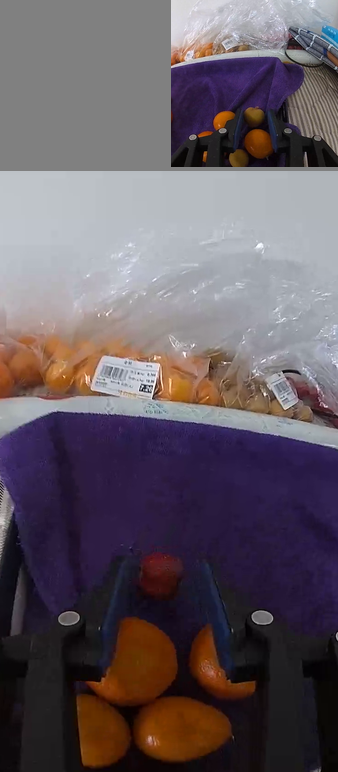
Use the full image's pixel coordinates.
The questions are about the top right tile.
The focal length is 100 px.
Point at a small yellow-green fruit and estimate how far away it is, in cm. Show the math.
Location: (254, 117)
Edges: (246, 122), (262, 110)
Apparent size = √((262 - 246)² + (122 - 110)²) = 20 px
Actual size ≈ 2.4 cm
Distance = focal length × actual size / apparent size = 100 × 2.4 / 20 = 12.0 cm
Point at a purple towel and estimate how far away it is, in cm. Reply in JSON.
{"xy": [214, 82], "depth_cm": 19.4}
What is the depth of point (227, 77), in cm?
19.7
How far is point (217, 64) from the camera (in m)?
0.20
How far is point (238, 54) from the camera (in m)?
0.22
